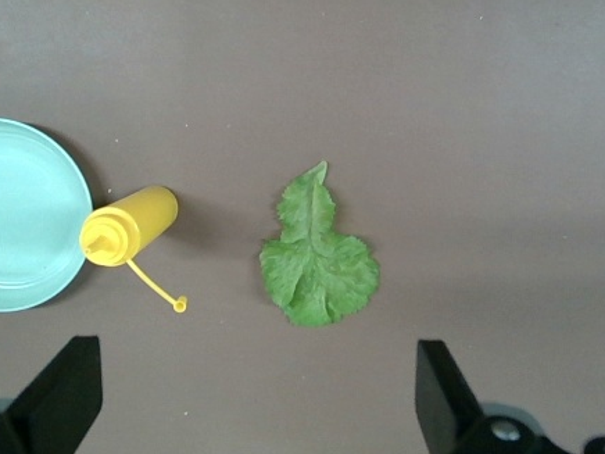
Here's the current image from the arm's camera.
Cutting the photo along a vertical line between the leaf and the yellow squeeze bottle seen at column 124, row 227, which half, left or right, would the leaf end up in?
right
From the camera's view, which side of the yellow squeeze bottle seen at column 124, row 227 should you push, right or left, to slide it toward the leaf?
left
